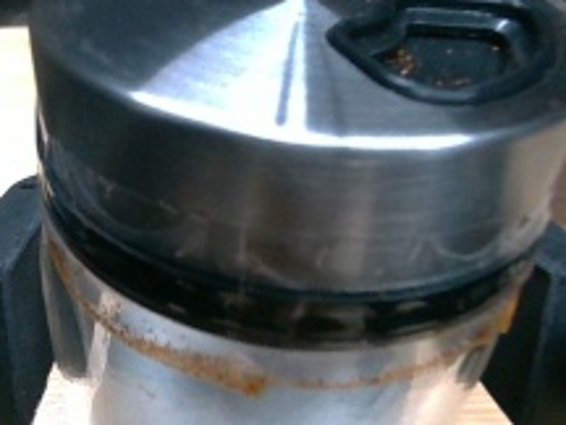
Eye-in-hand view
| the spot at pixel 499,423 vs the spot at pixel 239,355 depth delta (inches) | 6.0 |
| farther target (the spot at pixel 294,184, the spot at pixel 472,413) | spot at pixel 472,413 |
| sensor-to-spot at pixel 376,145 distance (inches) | 1.9 |
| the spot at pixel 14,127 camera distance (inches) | 12.1 |
